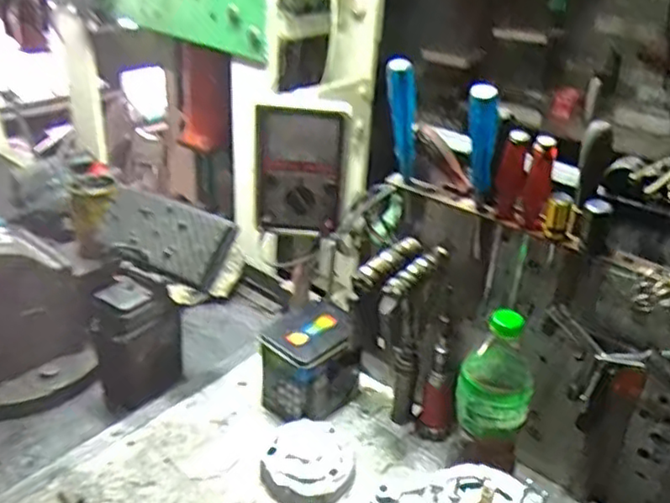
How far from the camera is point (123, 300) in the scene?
2.939 ft

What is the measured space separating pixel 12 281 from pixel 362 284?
472 millimetres

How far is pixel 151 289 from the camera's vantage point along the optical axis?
923 mm

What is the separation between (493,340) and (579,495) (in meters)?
0.29

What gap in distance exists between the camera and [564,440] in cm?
79.4

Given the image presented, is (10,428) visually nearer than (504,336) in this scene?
No

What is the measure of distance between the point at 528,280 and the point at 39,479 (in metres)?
0.63

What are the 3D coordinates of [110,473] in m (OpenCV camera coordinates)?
(-0.278, 0.275, 0.803)

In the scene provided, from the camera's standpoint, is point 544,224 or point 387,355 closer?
point 544,224

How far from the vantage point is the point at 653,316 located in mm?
638

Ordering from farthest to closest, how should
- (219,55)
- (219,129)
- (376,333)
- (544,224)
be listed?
1. (219,129)
2. (219,55)
3. (376,333)
4. (544,224)

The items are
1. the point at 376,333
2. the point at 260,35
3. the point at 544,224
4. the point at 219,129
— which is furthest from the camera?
the point at 219,129

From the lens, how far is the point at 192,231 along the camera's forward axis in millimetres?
906

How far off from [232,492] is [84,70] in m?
1.16

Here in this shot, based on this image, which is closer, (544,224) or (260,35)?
(544,224)

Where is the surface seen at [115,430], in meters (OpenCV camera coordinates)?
(-0.294, 0.240, 0.869)

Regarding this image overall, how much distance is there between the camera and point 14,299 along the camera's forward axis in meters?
0.87

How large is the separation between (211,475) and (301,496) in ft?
0.40

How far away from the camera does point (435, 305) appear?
0.83m

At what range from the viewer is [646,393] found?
2.247 feet

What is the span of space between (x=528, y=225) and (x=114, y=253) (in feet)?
1.83

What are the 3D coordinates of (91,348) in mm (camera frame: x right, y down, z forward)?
(-361, 144, 960)

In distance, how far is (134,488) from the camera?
0.78 meters
